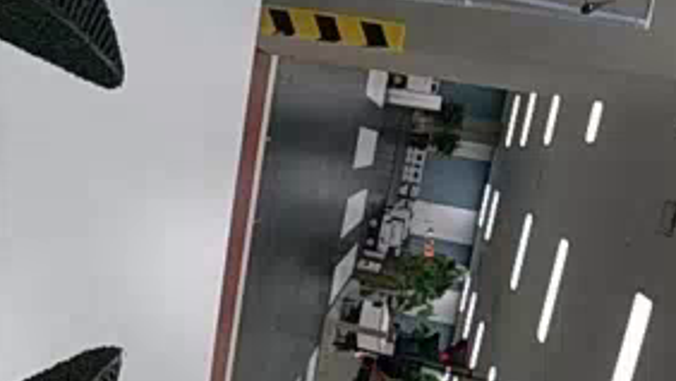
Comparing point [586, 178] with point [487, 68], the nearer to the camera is point [487, 68].
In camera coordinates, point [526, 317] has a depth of 7.3 meters.
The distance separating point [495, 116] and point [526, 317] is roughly 7.2 meters.
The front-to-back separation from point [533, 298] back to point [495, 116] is 6.2 meters.
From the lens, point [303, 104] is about 4.0 meters away.
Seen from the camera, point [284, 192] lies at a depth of 3.9 meters.
